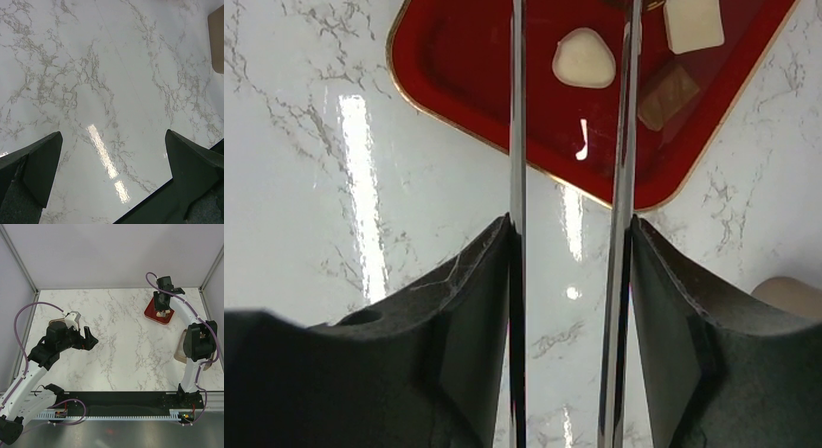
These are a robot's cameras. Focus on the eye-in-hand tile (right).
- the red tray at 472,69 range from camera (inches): 9.6
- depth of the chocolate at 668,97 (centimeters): 24.2
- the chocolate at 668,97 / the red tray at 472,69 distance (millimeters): 104
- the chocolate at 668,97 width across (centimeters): 2.1
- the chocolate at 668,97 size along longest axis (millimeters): 34
